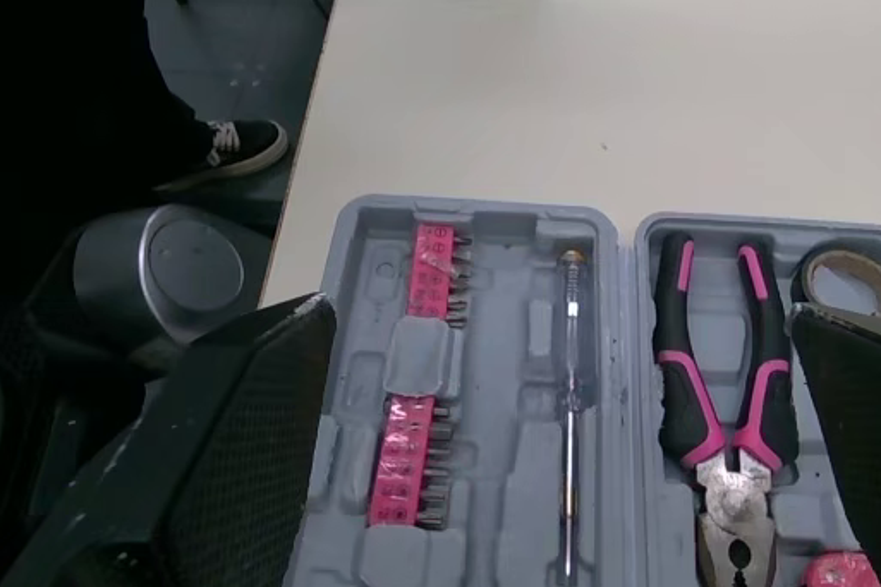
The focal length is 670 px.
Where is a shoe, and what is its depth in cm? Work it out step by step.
Location: (249, 146)
Opposite edges: (213, 123), (225, 177)
Apparent size = √((225 − 213)² + (177 − 123)²) = 55 px
Physical size ≈ 8.9 cm
Distance = focal length × physical size / apparent size = 670 × 8.9 / 55 = 108.4 cm
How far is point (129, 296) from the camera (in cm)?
34.1
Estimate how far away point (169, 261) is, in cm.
35.4
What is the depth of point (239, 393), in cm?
6.7
